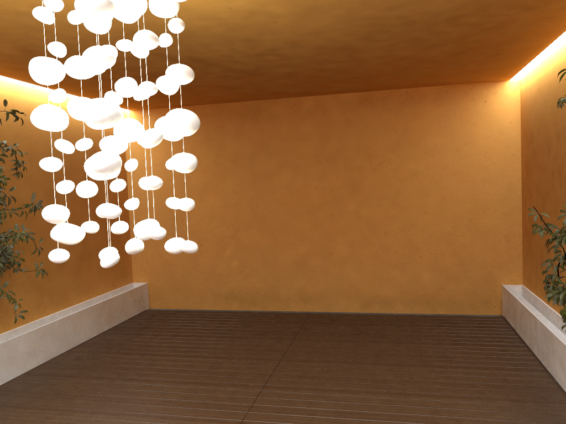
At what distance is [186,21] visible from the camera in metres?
3.53

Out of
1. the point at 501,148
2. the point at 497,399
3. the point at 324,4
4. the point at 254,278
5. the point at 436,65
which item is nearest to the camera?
the point at 324,4

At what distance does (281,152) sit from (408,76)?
2019mm

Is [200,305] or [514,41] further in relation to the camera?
[200,305]

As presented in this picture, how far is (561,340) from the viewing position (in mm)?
4097

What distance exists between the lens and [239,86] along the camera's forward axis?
5912 millimetres

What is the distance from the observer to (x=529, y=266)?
19.4 feet

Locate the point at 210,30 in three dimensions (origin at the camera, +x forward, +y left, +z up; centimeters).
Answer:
(375, 56, 139)

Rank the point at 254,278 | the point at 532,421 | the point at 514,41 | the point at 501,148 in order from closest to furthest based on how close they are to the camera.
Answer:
the point at 532,421 → the point at 514,41 → the point at 501,148 → the point at 254,278

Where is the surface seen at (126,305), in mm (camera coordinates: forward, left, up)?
(6823, 2181, -1304)

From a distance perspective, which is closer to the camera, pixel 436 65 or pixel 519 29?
pixel 519 29

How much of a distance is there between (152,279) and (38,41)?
14.0 ft

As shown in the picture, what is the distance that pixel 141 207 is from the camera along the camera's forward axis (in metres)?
7.38

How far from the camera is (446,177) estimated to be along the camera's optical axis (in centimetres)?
640

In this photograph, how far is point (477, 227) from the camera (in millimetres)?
6346

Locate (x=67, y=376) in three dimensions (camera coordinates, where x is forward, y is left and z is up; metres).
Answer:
(4.79, 2.10, -1.61)

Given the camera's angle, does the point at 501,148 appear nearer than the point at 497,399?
No

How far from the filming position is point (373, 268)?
6.67 m

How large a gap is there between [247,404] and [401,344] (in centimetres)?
206

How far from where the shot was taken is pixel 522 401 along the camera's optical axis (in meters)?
3.87

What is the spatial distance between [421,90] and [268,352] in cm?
384

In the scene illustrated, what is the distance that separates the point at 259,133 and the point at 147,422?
422 centimetres

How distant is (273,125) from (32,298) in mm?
3708
